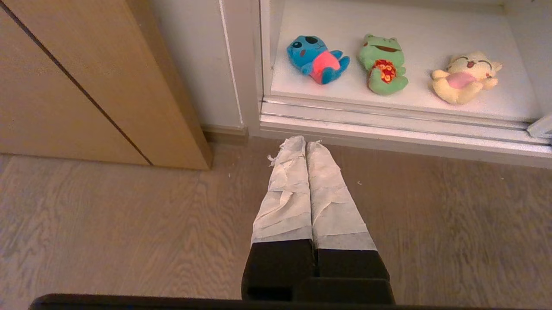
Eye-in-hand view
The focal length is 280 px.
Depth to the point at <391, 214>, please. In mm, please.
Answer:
Approx. 758 mm
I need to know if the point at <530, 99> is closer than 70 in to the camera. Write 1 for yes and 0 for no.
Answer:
1
